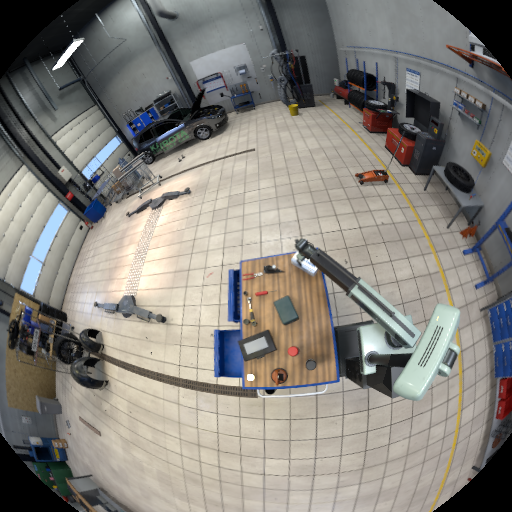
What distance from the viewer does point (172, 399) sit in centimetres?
193.8

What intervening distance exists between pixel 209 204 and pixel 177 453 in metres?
4.49

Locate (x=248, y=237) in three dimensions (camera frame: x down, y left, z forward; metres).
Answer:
(-0.290, 0.118, 2.925)

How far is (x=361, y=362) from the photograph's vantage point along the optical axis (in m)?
0.80

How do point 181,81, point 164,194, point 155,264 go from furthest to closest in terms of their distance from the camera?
point 181,81 → point 164,194 → point 155,264

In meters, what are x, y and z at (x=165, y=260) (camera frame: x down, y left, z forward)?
(0.084, 1.682, 3.207)

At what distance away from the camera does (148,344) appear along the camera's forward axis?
2460 millimetres

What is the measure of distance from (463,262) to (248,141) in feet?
18.65

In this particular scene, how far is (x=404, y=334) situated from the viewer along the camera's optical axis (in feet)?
2.10

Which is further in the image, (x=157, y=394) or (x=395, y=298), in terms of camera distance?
(x=157, y=394)

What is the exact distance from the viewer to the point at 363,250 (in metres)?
2.30

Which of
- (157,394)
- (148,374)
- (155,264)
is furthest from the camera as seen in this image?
(155,264)

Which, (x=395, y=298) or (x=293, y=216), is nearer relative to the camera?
(x=395, y=298)

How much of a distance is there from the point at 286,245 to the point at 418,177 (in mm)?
3256

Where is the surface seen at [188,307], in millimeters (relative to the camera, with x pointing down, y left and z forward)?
(770, 1009, 2606)

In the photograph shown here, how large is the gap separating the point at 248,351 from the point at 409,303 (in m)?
2.09

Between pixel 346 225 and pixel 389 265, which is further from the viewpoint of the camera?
pixel 346 225

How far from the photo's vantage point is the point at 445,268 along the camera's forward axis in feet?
5.71

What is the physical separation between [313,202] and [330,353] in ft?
8.04

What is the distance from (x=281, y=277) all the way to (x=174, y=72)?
9367 mm

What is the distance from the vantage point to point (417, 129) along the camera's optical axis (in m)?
2.28

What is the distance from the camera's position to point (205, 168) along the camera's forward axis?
4.45 metres

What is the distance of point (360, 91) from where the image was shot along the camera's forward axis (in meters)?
4.12
